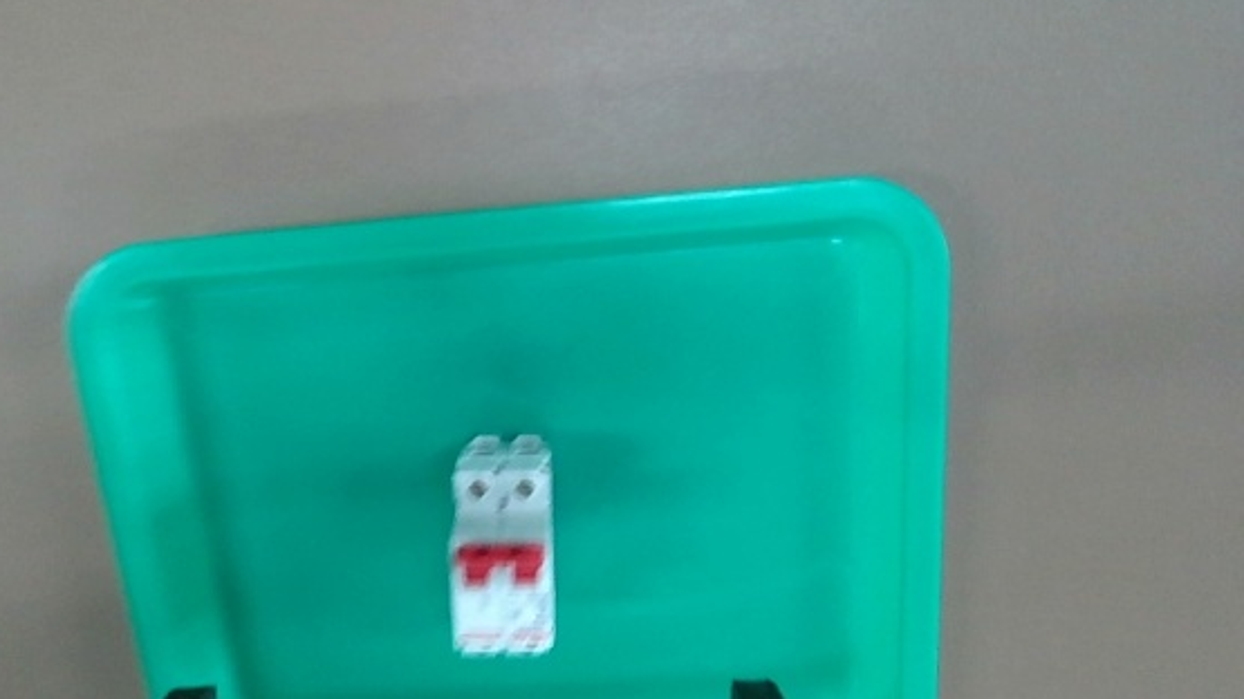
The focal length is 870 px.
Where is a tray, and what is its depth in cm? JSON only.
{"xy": [752, 471], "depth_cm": 36.5}
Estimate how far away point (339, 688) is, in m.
0.397
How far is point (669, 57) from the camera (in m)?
0.325
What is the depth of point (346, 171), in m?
0.338
